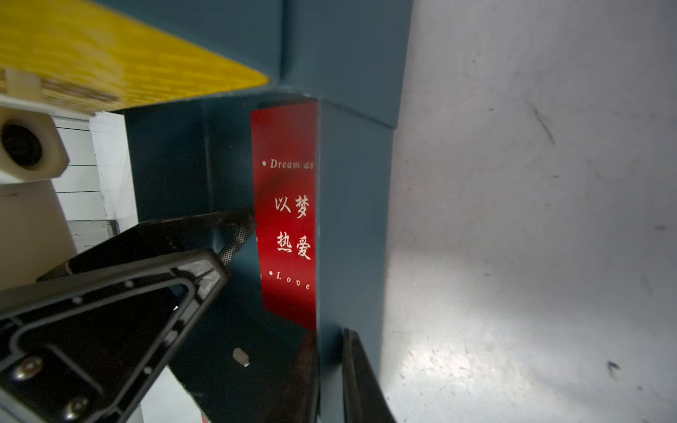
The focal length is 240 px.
Question: Order pixel column 81, row 207 and pixel column 389, row 360 by distance to the camera: which is closest?
A) pixel column 81, row 207
B) pixel column 389, row 360
Answer: B)

Question: depth of pixel column 144, row 371
A) 9.8 centimeters
B) 19.4 centimeters
Answer: A)

Question: Which is closer to where the photo was taken from, pixel column 398, row 371 or pixel column 338, row 236?
A) pixel column 338, row 236
B) pixel column 398, row 371
Answer: A)

Question: what depth is pixel column 92, row 349 at
A) 6.1 centimeters
B) 9.6 centimeters
Answer: B)

Question: So how far away from us is pixel column 549, row 270 in this picture?
A) 14.7 centimeters
B) 9.0 centimeters
C) 23.8 centimeters
Answer: B)

Question: how far pixel column 389, row 360 from pixel column 549, row 270
A) 2.6 centimeters
B) 4.8 centimeters
C) 16.4 centimeters
D) 8.9 centimeters
Answer: D)

Question: Between pixel column 398, row 371 and pixel column 338, row 236, how far is it?
A) 9.5 centimeters
B) 5.2 centimeters
Answer: A)

